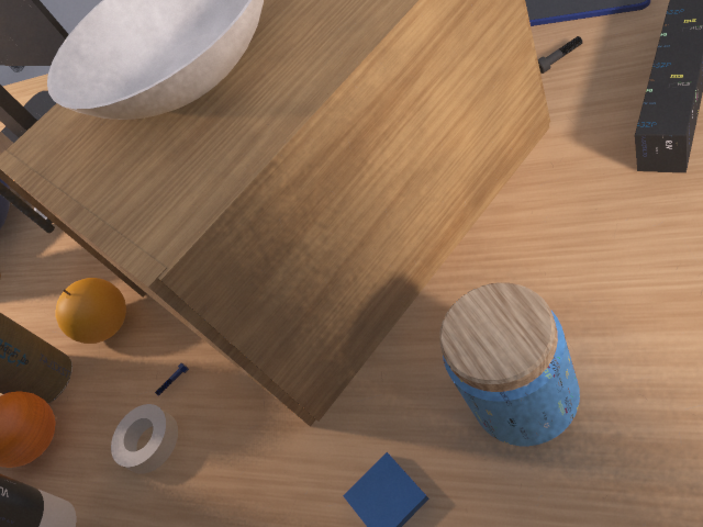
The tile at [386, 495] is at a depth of 474 mm.
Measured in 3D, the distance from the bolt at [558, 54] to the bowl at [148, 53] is 410 mm.
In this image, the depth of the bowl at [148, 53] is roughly 539 mm.
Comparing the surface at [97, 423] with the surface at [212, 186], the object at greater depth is the surface at [97, 423].
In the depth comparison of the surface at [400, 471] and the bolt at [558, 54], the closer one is the surface at [400, 471].
